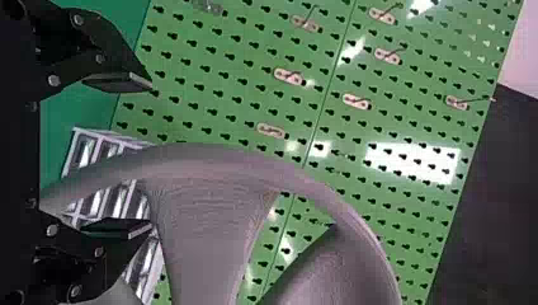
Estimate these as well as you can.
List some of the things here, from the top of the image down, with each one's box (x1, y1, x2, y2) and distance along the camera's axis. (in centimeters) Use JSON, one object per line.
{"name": "green pegboard", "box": [113, 0, 522, 304], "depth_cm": 75.9}
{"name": "metal pegboard hook", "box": [343, 94, 372, 111], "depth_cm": 74.2}
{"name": "metal pegboard hook", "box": [256, 123, 287, 140], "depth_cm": 71.3}
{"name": "silver metal rack", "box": [62, 127, 164, 304], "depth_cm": 51.4}
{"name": "metal pegboard hook", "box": [331, 150, 357, 161], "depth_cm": 75.8}

